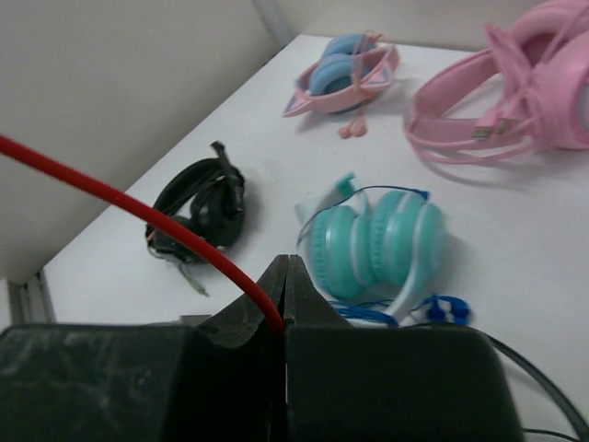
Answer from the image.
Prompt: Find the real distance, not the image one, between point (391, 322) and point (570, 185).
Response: Roughly 22.1 centimeters in a straight line.

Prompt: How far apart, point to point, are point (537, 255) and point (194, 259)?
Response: ~36.7 centimeters

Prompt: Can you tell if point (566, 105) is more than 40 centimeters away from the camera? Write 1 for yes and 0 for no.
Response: 0

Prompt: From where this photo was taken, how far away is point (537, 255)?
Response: Depth: 31.4 centimeters.

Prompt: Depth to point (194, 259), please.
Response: Approximately 44.8 centimeters.

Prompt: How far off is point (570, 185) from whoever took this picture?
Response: Roughly 33.9 centimeters.

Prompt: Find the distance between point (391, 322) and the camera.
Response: The depth is 29.2 centimeters.

